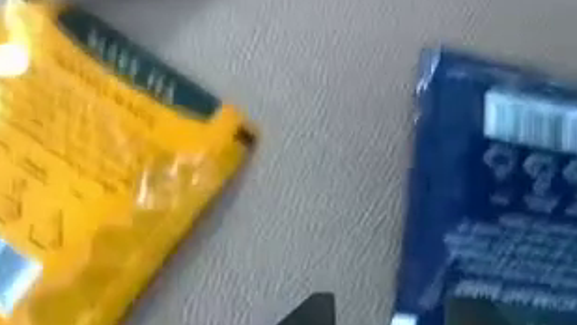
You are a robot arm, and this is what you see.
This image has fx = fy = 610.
1. closest to cam between the surface at column 346, row 86 and the yellow sachet at column 8, row 198?
The yellow sachet at column 8, row 198
2. Work out how far the blue sachet is from the camera's viewpoint. (Unit: millimeters)
146mm
